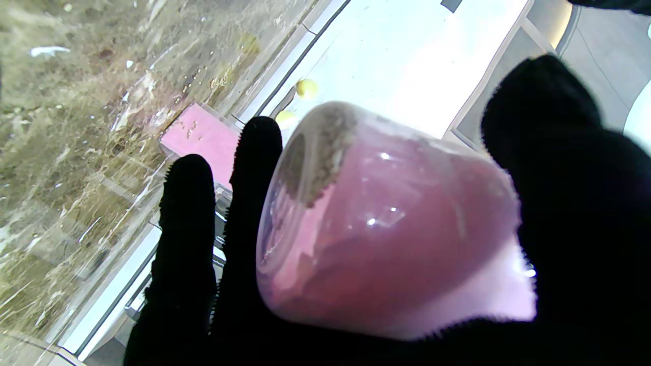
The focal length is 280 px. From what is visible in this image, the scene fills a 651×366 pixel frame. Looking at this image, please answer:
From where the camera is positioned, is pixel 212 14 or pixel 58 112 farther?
pixel 212 14

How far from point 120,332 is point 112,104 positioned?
471mm

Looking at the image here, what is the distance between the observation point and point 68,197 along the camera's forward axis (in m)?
0.182

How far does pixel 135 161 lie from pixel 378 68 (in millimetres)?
463

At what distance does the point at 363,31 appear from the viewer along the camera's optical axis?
21.61 inches

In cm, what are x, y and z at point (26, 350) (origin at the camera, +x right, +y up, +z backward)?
(-31.2, -18.2, -29.0)

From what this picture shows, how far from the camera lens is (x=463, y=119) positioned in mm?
566

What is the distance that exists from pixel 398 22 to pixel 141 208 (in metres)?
0.564

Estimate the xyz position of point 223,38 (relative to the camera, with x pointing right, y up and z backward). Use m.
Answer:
(-0.079, 0.122, -0.236)

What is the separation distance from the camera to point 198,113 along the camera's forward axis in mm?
264

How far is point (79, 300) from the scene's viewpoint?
354 mm

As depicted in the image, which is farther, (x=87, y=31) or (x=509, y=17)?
(x=509, y=17)

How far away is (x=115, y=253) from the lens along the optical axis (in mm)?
361

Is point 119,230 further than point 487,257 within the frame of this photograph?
Yes

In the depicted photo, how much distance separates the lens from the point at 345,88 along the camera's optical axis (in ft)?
1.761

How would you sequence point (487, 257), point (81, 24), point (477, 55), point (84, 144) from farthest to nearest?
point (477, 55), point (84, 144), point (81, 24), point (487, 257)

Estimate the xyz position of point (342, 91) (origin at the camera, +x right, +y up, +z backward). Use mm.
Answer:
(50, 174, -536)

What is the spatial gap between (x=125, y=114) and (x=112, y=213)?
0.444 ft

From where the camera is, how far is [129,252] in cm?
41.9

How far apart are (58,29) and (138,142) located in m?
0.125

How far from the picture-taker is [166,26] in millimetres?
159

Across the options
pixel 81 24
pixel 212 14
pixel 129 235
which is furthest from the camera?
pixel 129 235

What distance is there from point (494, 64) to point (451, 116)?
0.525ft
